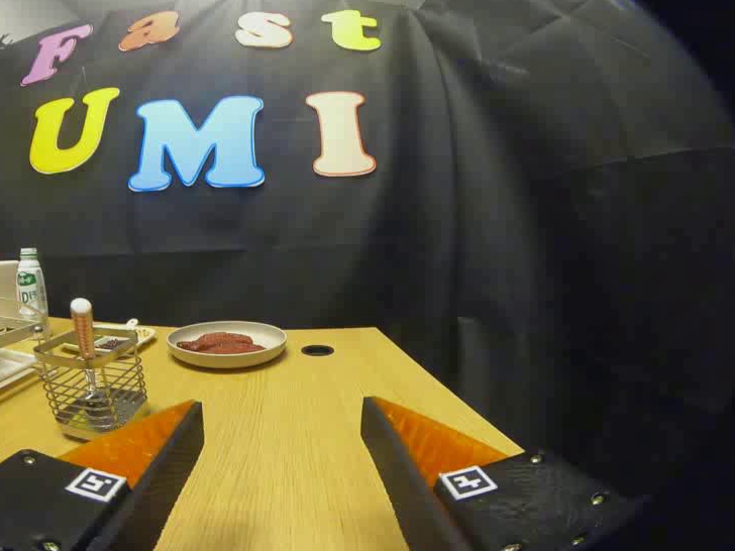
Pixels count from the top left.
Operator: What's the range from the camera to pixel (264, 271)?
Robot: 758 mm.
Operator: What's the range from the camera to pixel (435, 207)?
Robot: 849 mm.
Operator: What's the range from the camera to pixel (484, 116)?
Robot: 763 mm.
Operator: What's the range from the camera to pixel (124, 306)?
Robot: 649 mm.
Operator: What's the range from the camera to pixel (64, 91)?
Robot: 530 mm.
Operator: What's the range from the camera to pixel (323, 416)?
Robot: 307 mm.
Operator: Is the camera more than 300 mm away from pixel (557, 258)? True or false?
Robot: True.
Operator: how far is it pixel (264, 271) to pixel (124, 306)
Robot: 373 mm.
